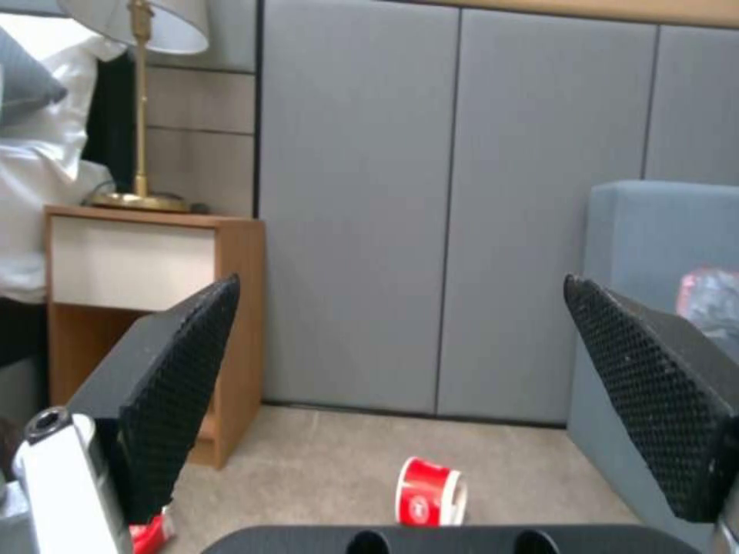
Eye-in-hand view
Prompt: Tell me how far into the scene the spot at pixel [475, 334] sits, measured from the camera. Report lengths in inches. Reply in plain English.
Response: Seen from the camera, the spot at pixel [475, 334] lies at a depth of 45.3 inches.

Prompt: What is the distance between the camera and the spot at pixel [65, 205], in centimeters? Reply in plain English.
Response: The spot at pixel [65, 205] lies at roughly 83.4 centimeters from the camera.

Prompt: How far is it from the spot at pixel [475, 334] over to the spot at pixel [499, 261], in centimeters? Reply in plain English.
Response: The actual distance between the spot at pixel [475, 334] and the spot at pixel [499, 261] is close to 18.2 centimeters.

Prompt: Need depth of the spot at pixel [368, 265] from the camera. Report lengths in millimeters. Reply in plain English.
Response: Looking through the camera, the spot at pixel [368, 265] is about 1134 millimeters away.

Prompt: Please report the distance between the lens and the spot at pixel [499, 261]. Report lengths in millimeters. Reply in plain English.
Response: Measured from the camera, the spot at pixel [499, 261] is 1121 millimeters away.

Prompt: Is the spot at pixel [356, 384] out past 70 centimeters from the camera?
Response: Yes.

